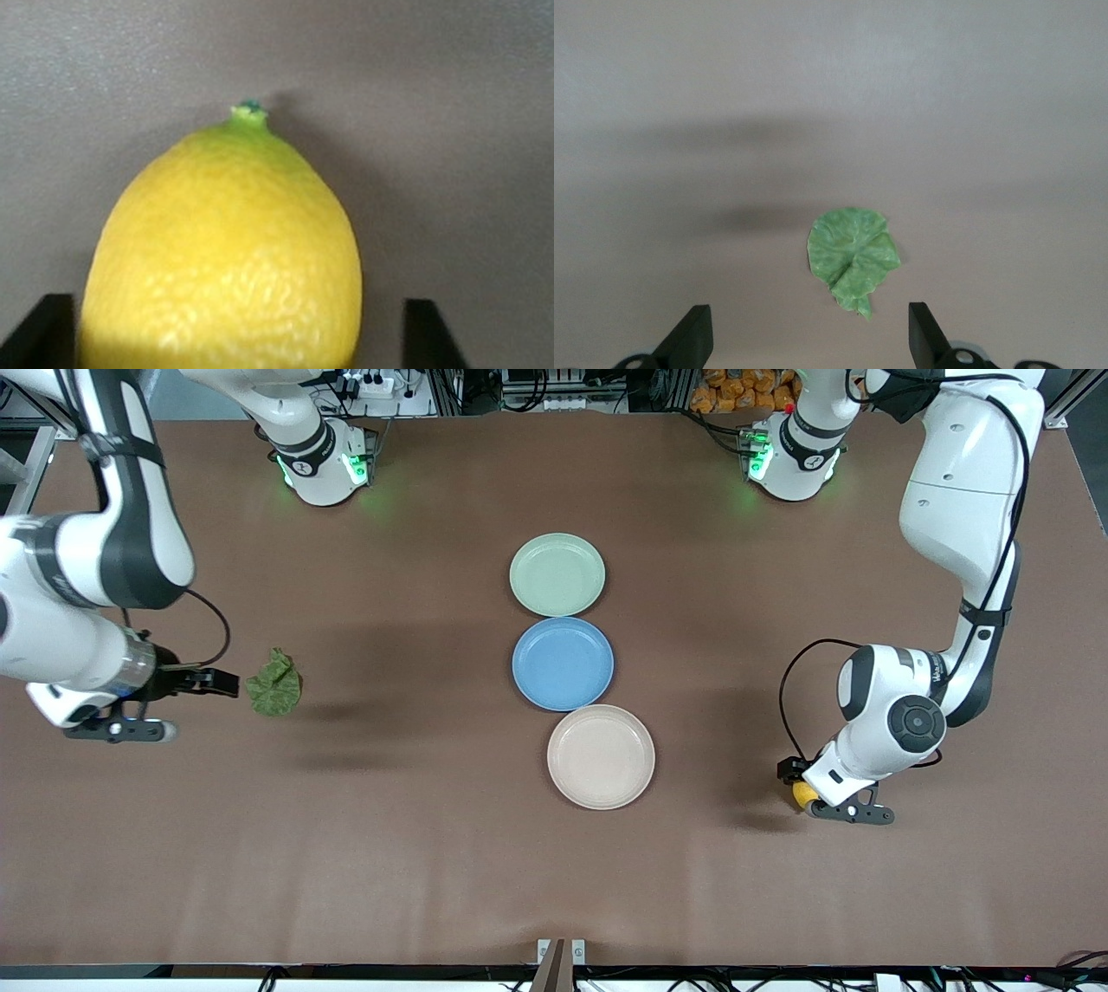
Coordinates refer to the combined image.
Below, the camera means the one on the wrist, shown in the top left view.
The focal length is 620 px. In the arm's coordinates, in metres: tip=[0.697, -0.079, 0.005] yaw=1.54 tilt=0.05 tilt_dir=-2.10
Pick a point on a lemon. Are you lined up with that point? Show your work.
Lemon: at (224, 283)
Spot straight below the gripper: (239, 333)
Offset right in the image ~ 0.004 m
Offset up in the image ~ 0.032 m
Image right, in the arm's axes = (cos(yaw), sin(yaw)) = (cos(1.54), sin(1.54)) = (0.031, 1.000)
Image up, in the arm's axes = (-sin(yaw), cos(yaw)) = (-1.000, 0.031)
Move = offset right * image right + offset up * image up = 0.004 * (0.031, 1.000) + 0.032 * (-1.000, 0.031) = (-0.032, 0.005) m
Goal = tip + move = (0.697, -0.079) + (-0.032, 0.005) = (0.665, -0.074) m
Length of the move = sqrt((-0.032)**2 + 0.005**2) = 0.032 m
Lined up (within 0.02 m)? 0.032 >= 0.02, so no
